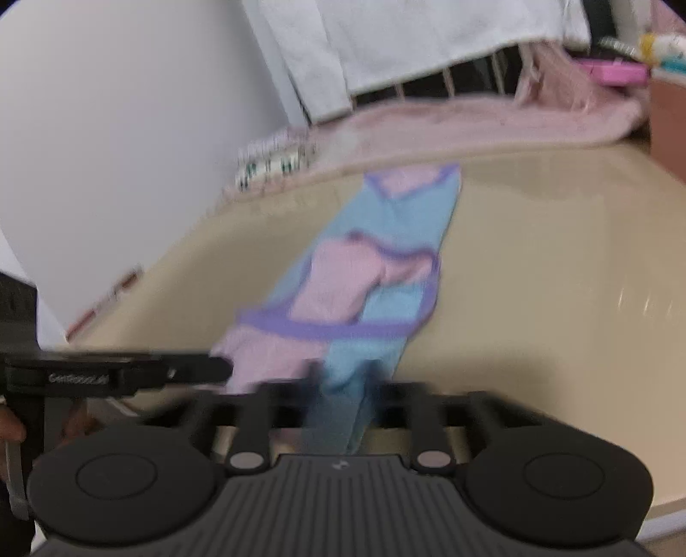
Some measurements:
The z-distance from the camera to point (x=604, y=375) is 13.4 cm.
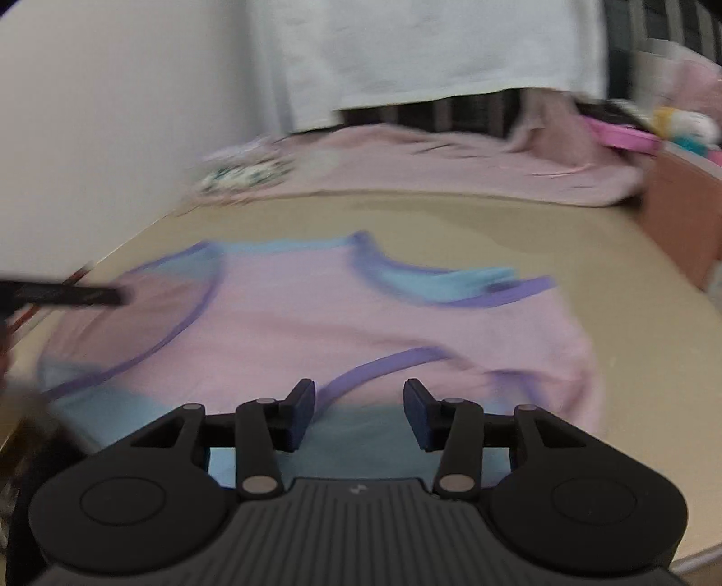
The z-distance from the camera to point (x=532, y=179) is 54.7 cm.
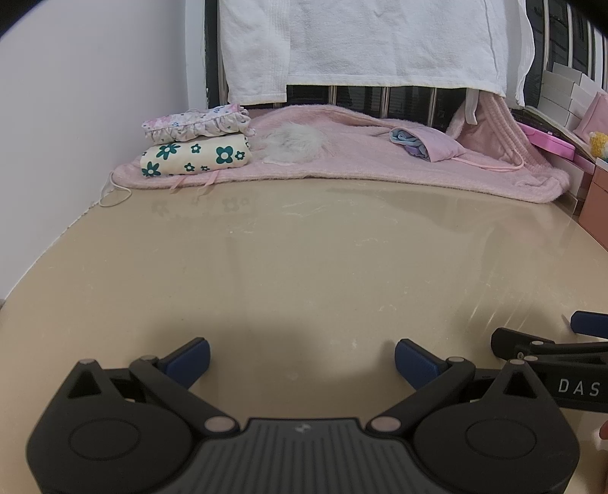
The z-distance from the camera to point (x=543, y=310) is 18.6 cm.
